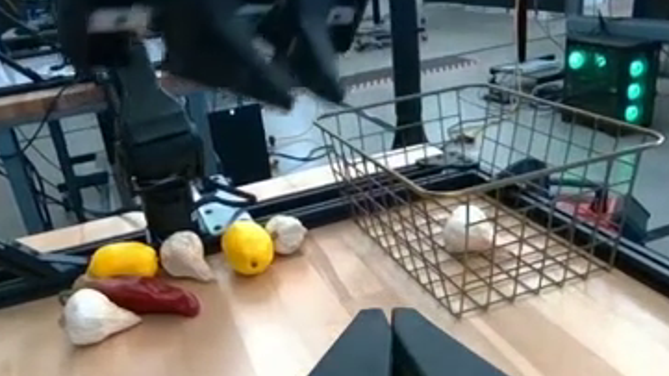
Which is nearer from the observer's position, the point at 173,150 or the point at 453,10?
the point at 173,150

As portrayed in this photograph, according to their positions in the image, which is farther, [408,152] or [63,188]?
[63,188]

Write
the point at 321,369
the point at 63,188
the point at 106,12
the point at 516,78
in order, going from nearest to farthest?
the point at 321,369, the point at 106,12, the point at 63,188, the point at 516,78

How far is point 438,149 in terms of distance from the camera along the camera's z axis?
857 millimetres

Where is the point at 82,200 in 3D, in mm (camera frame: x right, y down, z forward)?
(-1119, 60, 2645)

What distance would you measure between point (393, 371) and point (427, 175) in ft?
2.31

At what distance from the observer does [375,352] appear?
8.4 cm

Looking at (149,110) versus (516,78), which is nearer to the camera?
(149,110)

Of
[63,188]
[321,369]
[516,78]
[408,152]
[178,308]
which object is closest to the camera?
[321,369]

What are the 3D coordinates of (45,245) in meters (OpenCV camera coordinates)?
(-0.368, 0.073, 0.751)

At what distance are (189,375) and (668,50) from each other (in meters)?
4.64

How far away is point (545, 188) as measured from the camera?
0.69 m

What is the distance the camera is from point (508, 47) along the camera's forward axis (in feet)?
15.36

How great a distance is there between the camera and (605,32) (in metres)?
3.66

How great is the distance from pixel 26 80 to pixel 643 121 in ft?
10.34

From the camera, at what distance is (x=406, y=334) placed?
92mm

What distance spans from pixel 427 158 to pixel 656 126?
3.26 meters

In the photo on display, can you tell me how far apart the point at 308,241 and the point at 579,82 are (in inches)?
133.47

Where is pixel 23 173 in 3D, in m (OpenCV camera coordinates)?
(-1.022, -0.047, 1.956)

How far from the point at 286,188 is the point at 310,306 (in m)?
0.30

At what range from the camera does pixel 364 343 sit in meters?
0.09

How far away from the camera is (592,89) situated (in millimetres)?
3584

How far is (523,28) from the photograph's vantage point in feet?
14.03
